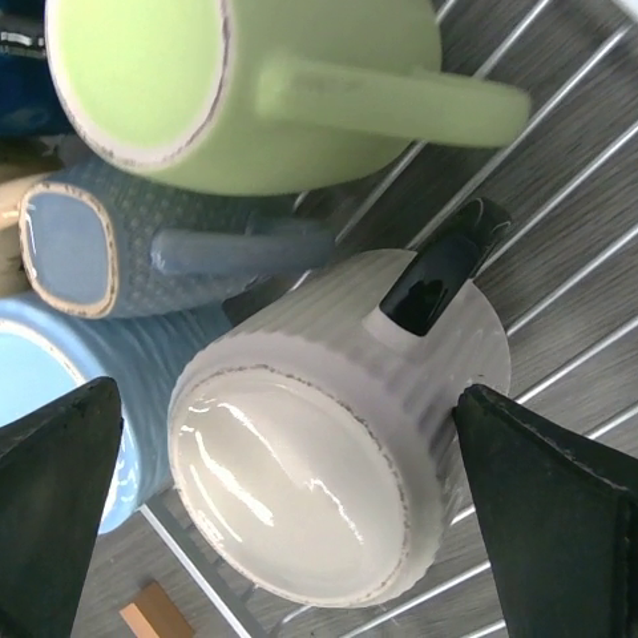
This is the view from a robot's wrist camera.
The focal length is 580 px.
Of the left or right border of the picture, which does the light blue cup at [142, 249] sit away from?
right
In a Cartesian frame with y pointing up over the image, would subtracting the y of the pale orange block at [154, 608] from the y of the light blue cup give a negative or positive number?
positive
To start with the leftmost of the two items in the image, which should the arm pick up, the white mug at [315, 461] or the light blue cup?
the light blue cup
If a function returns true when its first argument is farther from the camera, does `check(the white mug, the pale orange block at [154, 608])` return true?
no
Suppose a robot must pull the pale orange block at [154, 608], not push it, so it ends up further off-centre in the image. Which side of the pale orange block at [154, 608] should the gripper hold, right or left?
left
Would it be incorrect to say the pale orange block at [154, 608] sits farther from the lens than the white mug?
no
